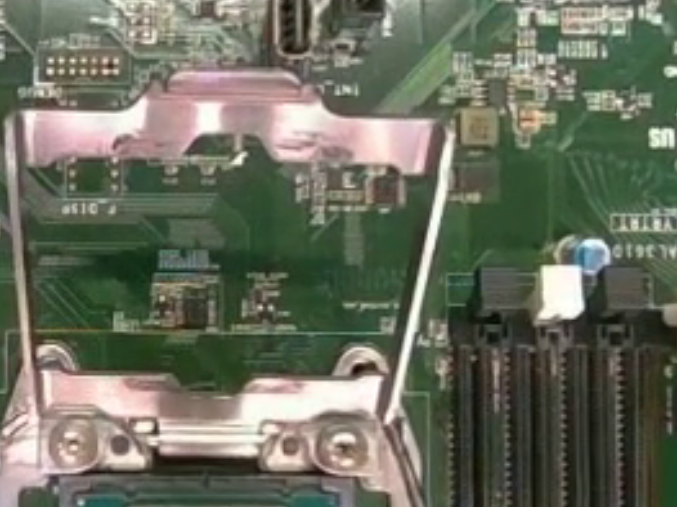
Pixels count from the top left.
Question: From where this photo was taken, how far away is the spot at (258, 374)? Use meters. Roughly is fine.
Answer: 0.18 meters

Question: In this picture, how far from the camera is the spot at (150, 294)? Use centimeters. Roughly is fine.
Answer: 18 centimeters

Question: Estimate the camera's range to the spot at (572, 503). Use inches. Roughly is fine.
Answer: 7 inches

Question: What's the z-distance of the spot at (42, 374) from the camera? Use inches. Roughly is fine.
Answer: 7 inches

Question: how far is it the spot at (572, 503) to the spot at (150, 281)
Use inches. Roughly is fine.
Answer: 3 inches

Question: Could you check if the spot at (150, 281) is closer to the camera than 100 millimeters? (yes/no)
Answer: no

